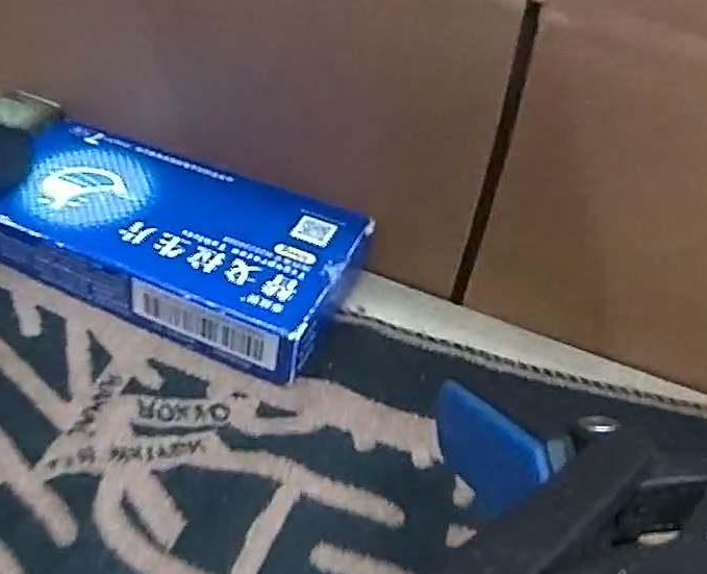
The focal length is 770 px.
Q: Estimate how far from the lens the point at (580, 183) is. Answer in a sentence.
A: The point at (580, 183) has a depth from the camera of 166 millimeters.
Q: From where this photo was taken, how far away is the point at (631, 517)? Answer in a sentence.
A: The point at (631, 517) has a depth from the camera of 86 millimeters.
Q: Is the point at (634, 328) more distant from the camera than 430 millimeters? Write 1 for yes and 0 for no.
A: 0
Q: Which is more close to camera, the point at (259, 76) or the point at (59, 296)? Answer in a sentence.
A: Depth-wise, of the point at (259, 76) and the point at (59, 296), the nearer is the point at (259, 76).
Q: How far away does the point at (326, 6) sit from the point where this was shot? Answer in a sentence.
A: The camera sees the point at (326, 6) at a depth of 159 millimeters.
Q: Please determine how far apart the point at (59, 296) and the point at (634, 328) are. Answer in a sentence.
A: The point at (59, 296) and the point at (634, 328) sit about 159 millimeters from each other.
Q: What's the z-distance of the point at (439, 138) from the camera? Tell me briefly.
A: The point at (439, 138) is at a depth of 171 millimeters.
